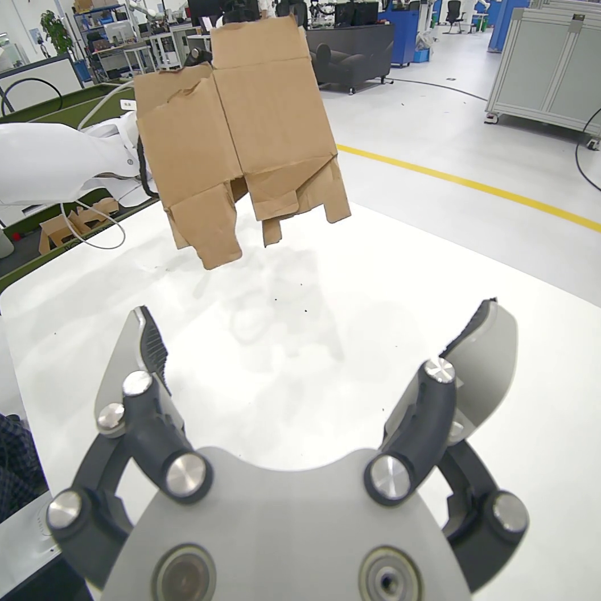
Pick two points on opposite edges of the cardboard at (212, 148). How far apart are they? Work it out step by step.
Actual size ≈ 14.4 cm
Edges: (150, 166), (325, 116)
Size in the image = √((325 - 150)² + (166 - 116)²) = 182 px
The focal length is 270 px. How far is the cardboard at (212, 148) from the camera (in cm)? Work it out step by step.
Depth = focal length · actual size / size in the image = 270 · 14.4 / 182 = 21.4 cm
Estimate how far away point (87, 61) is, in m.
3.840
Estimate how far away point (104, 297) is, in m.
0.423
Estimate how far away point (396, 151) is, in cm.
213.7
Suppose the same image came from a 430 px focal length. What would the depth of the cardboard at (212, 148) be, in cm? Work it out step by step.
Depth = focal length · actual size / size in the image = 430 · 14.4 / 182 = 34.0 cm
